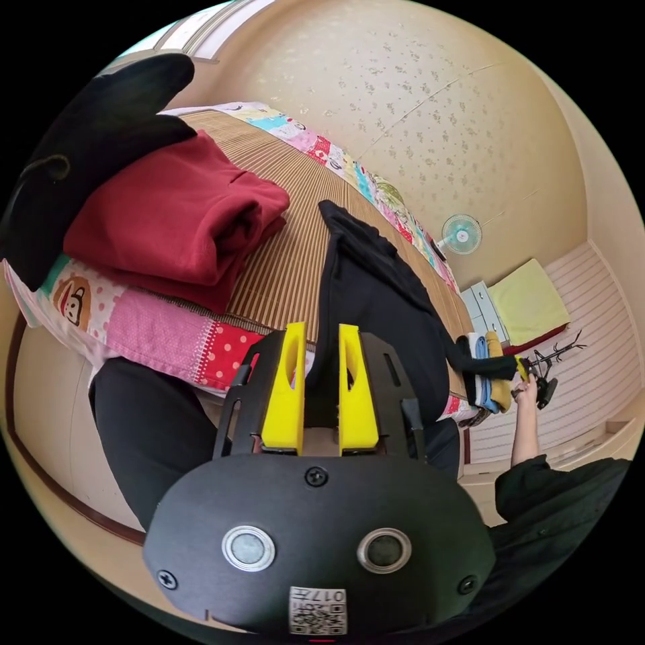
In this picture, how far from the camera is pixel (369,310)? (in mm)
398 mm
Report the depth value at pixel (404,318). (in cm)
48.6 cm
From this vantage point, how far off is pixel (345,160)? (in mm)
1059 mm
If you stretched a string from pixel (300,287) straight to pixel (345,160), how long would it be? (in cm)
139.4 cm
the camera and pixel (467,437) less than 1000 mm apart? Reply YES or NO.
NO
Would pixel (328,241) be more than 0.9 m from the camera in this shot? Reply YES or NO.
NO
